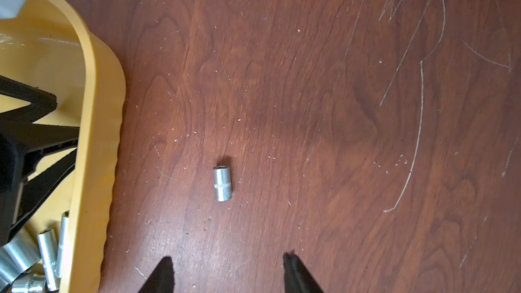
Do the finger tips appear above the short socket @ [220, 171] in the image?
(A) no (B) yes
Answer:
(A)
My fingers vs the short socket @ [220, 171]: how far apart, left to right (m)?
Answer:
left by 0.011 m
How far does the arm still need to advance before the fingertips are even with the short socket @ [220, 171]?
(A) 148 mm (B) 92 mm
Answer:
(B)
